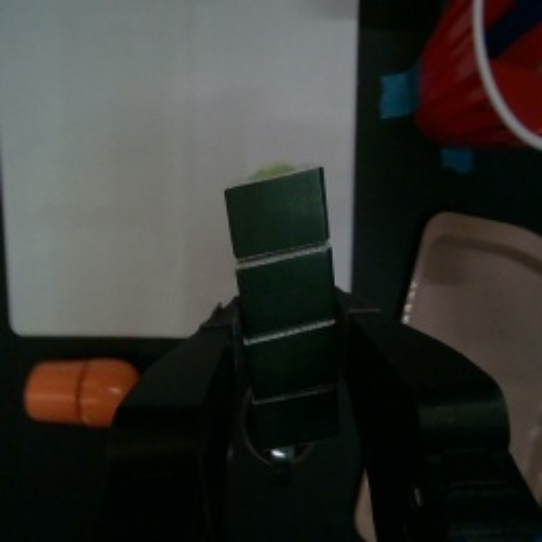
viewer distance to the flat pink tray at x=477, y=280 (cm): 27.2
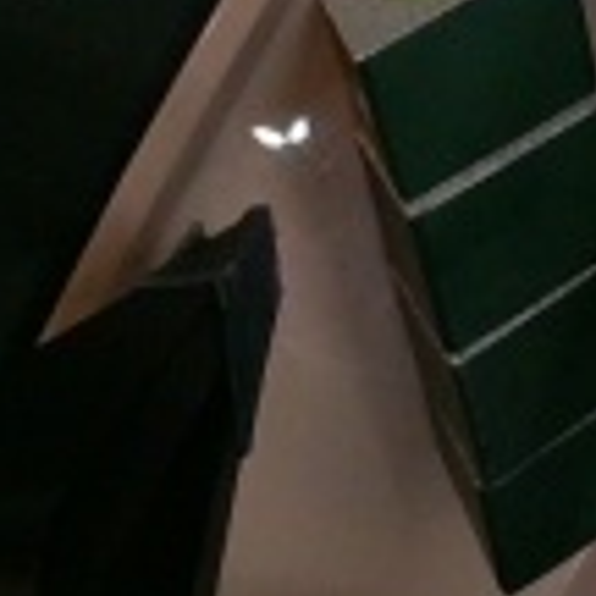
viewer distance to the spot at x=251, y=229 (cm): 13.3
